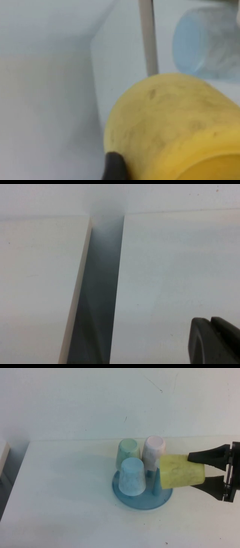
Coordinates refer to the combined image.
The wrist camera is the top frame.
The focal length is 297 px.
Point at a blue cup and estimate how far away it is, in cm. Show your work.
Pixel: (208, 41)
Edges: (208, 7), (208, 78)
Size in pixels = 78 - 7 = 71 px
Physical size ≈ 5.7 cm
Depth = focal length · physical size / size in pixels = 297 · 5.7 / 71 = 23.8 cm
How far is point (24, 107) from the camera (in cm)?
117.1
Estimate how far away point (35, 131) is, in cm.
117.4
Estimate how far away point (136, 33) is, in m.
0.782
